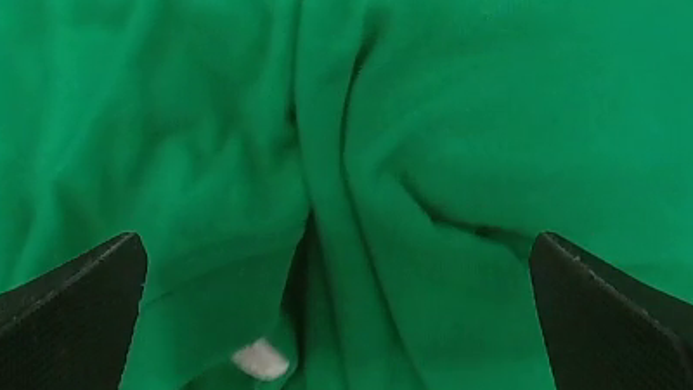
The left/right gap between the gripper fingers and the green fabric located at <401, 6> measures 1.5 cm to the right.
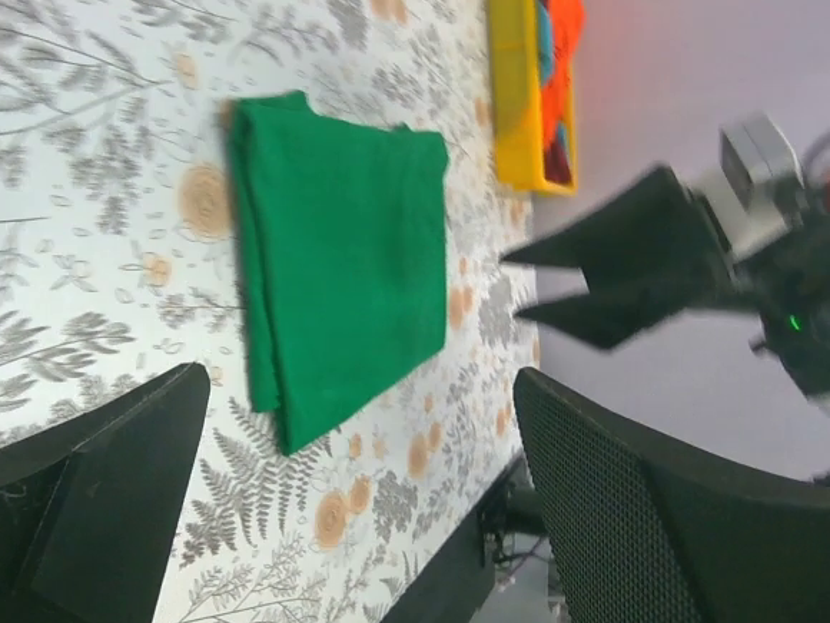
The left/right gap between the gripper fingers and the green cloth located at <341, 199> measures 1.3 cm to the left.
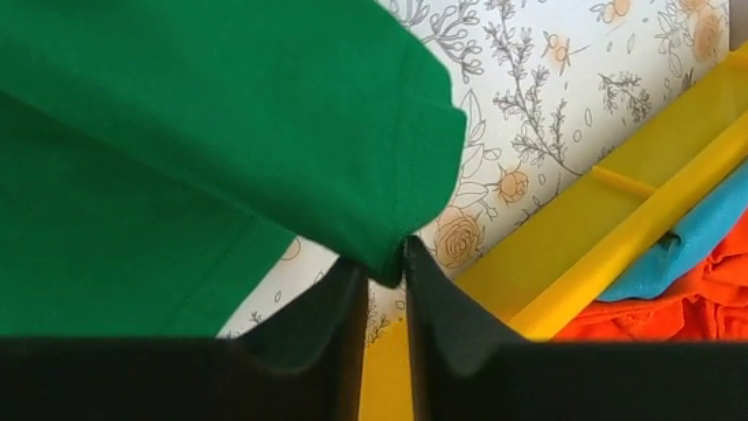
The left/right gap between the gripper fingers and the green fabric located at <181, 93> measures 5.6 cm to the left.
